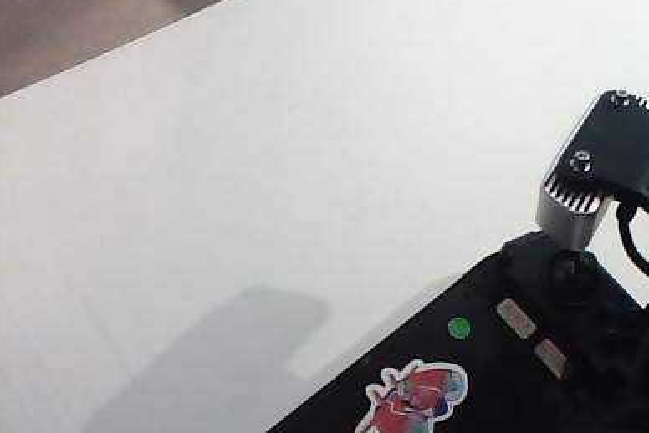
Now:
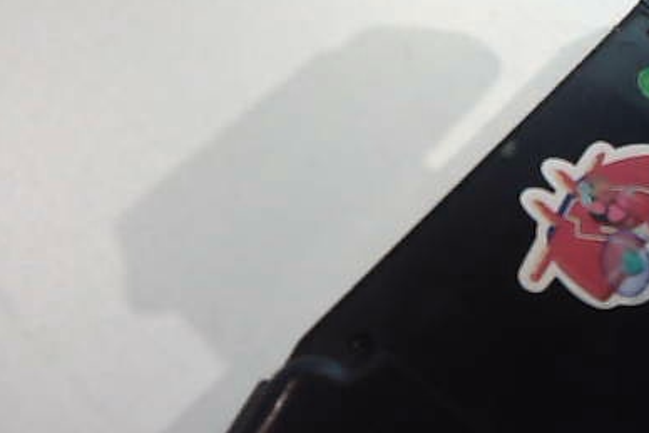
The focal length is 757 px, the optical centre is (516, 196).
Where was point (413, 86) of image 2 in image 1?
[332, 306]
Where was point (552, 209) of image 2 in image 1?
[381, 396]
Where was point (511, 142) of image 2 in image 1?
[368, 356]
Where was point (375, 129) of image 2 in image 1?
[305, 331]
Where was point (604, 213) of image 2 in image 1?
[409, 400]
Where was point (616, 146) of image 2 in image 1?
[425, 362]
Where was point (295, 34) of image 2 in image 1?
[271, 272]
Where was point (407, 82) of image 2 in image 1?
[328, 304]
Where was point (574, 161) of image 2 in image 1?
[400, 369]
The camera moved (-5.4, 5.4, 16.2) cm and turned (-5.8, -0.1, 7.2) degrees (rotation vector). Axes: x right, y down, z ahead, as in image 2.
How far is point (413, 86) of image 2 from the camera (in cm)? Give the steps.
Match in image 1: (332, 306)
Lens distortion: small
With the camera's turn undone = (332, 306) rotated by (5.8, 0.1, -7.2) degrees = (346, 251)
Parallax in y = 251 - 86 = 165 px
Pixels from centre = 251 - 196 = 55 px
Depth = (focal length * move down - pixels from centre * move ahead) / parallax = (757 * 5.4 - 55 * 16.2) / 165 = (4087.8 - 891) / 165 = 3196.8 / 165 = 19.4 cm
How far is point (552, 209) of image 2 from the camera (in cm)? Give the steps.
Match in image 1: (381, 396)
Lens distortion: small
With the camera's turn undone = (381, 396) rotated by (5.8, 0.1, -7.2) degrees = (406, 331)
Parallax in x = 406 - 552 = -146 px
Pixels from centre = 406 - 516 = -110 px
Depth = (focal length * move right - pixels from centre * move ahead) / parallax = (757 * (-5.4) - (-110) * 16.2) / (-146) = (-4087.8 - (-1782)) / (-146) = -2305.8 / (-146) = 15.8 cm
